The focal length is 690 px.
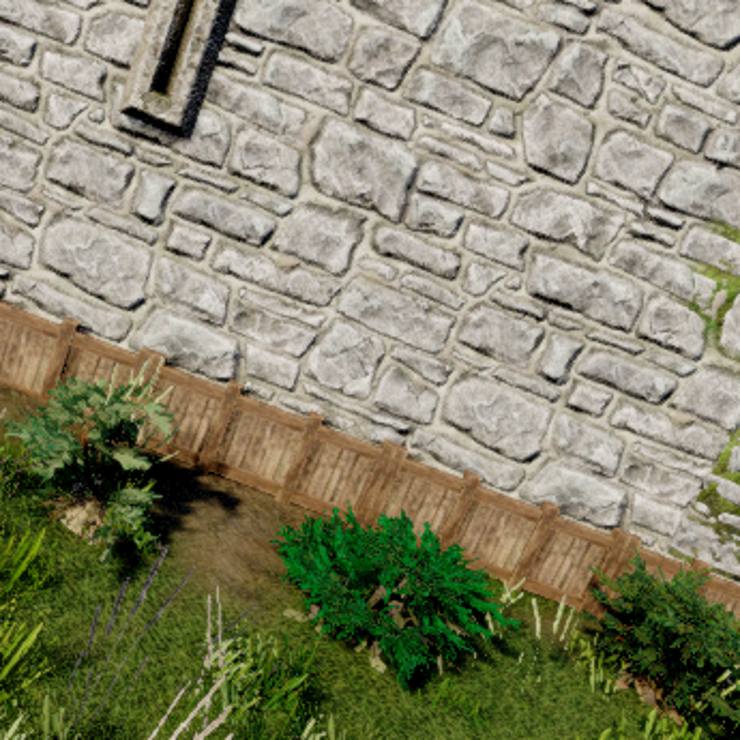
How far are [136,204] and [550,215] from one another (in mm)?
4639

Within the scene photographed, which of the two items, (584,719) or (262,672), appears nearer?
(262,672)

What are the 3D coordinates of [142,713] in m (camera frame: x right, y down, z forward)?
(-1.52, 2.26, 4.59)

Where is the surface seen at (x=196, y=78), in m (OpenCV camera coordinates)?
(-1.87, -3.13, 7.07)

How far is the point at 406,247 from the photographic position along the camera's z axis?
7.73m

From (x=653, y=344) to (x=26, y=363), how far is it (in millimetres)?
7239

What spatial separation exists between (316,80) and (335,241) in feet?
5.71

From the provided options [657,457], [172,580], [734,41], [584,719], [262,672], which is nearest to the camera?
[262,672]

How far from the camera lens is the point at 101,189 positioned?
24.4 ft

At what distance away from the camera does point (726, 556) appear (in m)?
8.81

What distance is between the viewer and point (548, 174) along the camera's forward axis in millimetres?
7591

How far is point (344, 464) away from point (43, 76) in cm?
548

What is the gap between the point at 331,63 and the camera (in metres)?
7.20

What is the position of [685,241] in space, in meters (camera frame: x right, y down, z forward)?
(3.50, -1.47, 7.84)

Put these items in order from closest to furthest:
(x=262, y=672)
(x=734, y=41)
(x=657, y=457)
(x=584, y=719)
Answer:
1. (x=262, y=672)
2. (x=584, y=719)
3. (x=734, y=41)
4. (x=657, y=457)

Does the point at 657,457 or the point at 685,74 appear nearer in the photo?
the point at 685,74

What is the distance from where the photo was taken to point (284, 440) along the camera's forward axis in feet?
26.5

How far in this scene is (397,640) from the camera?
5.95 metres

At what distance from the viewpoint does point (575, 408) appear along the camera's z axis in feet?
27.2

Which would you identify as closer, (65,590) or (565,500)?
(65,590)

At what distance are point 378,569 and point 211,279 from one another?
144 inches

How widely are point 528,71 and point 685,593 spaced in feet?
18.7

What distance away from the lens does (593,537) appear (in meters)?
8.49
